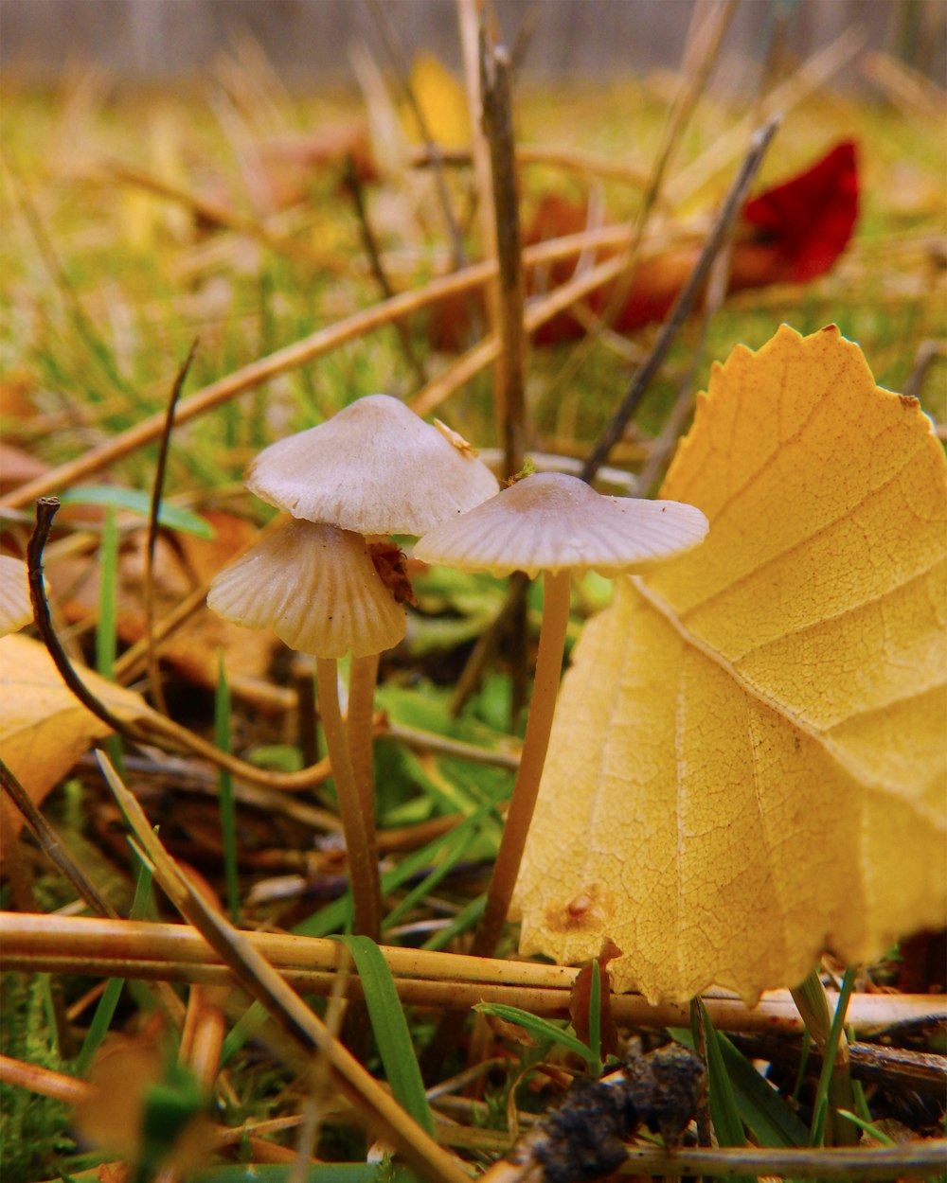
Whats the length of the mushroom cap located at (563, 531)
Use centimetres.
1.8 centimeters
Any idea how wide the cluster of mushrooms is?
[A] 3.3 centimeters
[B] 1.5 centimeters
[A]
